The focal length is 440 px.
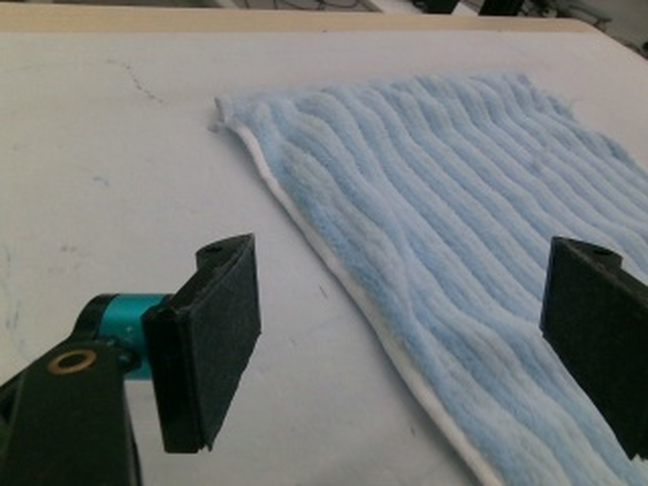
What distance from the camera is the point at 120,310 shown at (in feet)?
0.258

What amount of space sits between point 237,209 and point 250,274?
9.2cm

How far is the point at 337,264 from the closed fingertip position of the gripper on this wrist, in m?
0.067

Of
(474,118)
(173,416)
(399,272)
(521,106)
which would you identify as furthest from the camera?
(521,106)

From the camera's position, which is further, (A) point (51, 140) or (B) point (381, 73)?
(B) point (381, 73)

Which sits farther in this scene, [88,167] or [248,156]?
[248,156]

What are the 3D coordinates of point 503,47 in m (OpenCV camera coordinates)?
(0.165, -0.180, 0.391)

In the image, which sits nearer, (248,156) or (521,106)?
(248,156)

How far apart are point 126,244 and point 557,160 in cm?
25.5

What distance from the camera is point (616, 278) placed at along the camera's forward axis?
76mm

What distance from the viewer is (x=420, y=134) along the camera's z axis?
0.256 m

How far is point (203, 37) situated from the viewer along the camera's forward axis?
0.272 m

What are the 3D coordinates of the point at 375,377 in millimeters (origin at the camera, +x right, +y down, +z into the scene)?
(17, 45, 146)

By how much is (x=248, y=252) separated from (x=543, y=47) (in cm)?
44.6

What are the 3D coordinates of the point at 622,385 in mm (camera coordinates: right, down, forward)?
(51, 25, 71)

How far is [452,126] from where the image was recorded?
0.271 meters

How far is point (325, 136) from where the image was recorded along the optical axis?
0.233 meters

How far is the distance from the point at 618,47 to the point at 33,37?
0.576 m

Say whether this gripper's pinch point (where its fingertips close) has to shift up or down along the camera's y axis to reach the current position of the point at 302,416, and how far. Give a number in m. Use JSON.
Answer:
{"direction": "down", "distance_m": 0.050}

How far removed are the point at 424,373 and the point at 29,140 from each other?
7.03 inches

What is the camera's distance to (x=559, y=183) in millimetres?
257

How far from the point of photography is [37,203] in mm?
165

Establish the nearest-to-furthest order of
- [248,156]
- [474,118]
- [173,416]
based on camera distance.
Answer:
[173,416] → [248,156] → [474,118]

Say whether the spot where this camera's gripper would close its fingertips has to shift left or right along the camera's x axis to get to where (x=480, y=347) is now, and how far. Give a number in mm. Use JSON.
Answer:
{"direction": "right", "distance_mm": 41}

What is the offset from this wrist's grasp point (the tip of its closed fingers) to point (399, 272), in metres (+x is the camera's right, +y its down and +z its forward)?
(0.013, 0.010, 0.070)

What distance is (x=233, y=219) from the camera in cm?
18.0

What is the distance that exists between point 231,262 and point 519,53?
1.324ft
